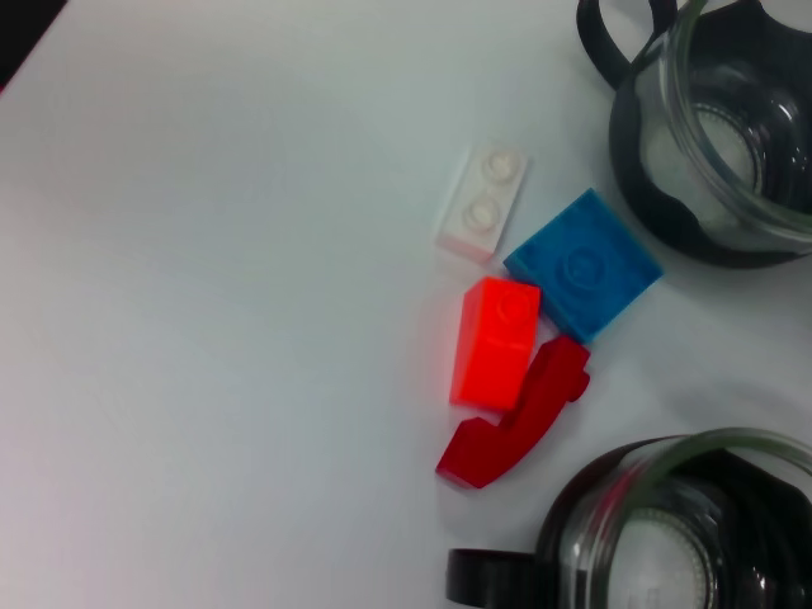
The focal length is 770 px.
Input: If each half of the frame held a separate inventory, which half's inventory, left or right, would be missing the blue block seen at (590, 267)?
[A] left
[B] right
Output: [A] left
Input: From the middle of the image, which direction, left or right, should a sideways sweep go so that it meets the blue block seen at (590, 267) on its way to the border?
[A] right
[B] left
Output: [A] right
